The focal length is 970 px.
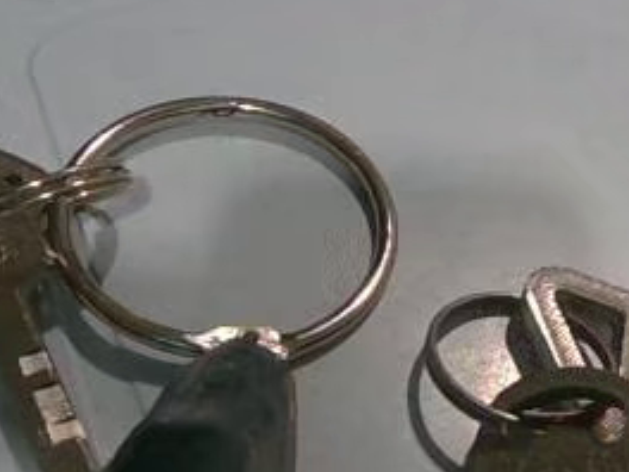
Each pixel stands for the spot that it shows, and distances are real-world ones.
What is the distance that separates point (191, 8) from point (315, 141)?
3.2 centimetres

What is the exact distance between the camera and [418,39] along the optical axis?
0.473 ft

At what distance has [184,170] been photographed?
12.9 centimetres

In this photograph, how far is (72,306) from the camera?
0.388 ft

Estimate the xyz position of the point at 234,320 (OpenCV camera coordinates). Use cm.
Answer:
(-0.9, 1.0, 11.5)

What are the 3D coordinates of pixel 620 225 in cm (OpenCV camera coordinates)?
(4.1, -0.1, 12.8)

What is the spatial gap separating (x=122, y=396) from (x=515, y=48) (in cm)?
7.7

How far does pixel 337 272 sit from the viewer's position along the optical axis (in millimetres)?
120

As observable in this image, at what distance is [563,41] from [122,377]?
83 millimetres

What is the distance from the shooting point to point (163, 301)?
0.115 meters

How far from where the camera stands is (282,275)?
0.119 meters

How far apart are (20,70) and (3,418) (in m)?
0.050

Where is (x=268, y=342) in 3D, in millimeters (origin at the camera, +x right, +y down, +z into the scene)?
(-5, 12, 111)

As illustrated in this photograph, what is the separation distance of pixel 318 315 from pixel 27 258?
33 mm

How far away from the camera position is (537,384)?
9.4 centimetres

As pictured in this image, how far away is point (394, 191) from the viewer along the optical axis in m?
0.126

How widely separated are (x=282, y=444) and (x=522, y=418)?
2.5 centimetres

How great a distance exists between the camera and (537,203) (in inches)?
5.03
